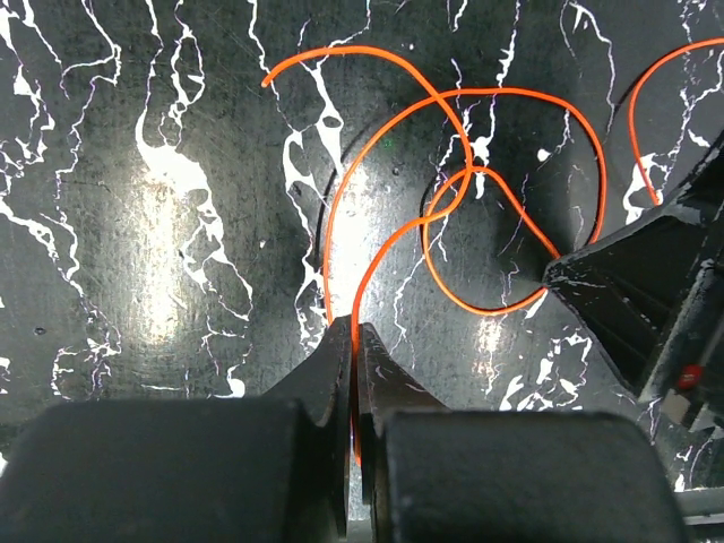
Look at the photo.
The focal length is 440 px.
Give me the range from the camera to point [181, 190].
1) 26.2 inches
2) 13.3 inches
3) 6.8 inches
3
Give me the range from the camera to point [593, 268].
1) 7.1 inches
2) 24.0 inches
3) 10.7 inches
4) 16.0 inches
1
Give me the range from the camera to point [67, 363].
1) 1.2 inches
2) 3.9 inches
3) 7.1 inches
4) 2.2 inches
3
